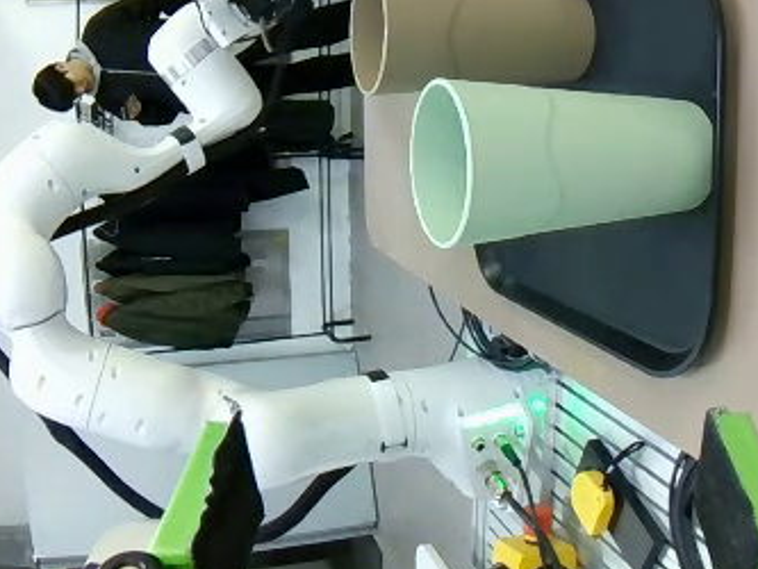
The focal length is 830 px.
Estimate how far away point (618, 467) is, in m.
0.832
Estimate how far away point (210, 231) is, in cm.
395.1
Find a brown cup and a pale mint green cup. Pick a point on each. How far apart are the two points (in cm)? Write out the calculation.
Brown cup: pixel (422, 26), depth ≈ 50.7 cm
Pale mint green cup: pixel (508, 158), depth ≈ 39.2 cm
Offset across the image ≈ 10.1 cm
Depth offset = 50.7 - 39.2 = 11.5 cm
Total distance = sqrt(offset across the image^2 + depth offset^2) = sqrt(10.1^2 + 11.5^2) = 15.3 cm
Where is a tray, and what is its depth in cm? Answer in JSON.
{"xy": [629, 287], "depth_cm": 54.9}
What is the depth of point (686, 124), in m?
0.449
